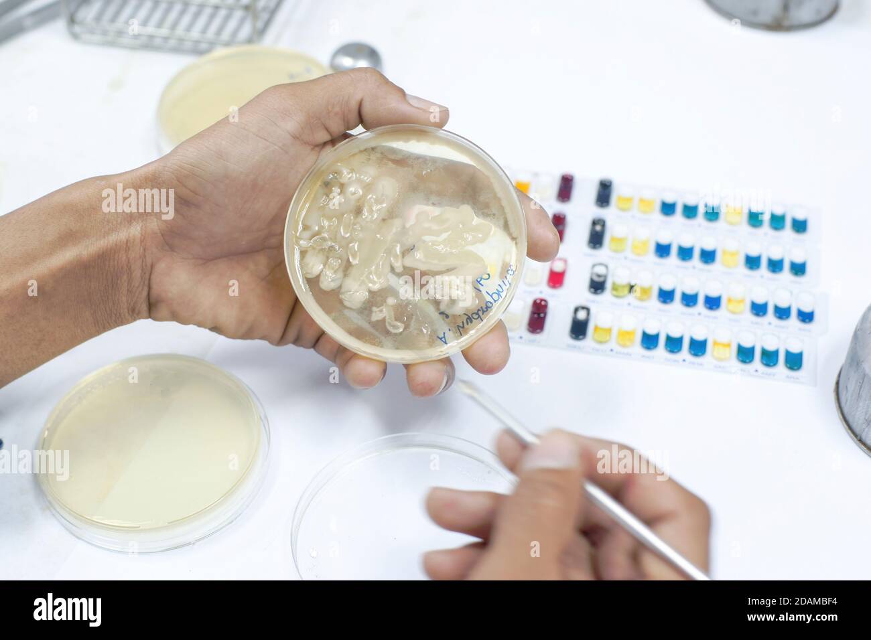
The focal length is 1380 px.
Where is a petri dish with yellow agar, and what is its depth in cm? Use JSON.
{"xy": [405, 243], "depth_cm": 51.2}
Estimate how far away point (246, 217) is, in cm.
54.8
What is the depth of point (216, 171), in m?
0.535
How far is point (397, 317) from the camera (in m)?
0.512
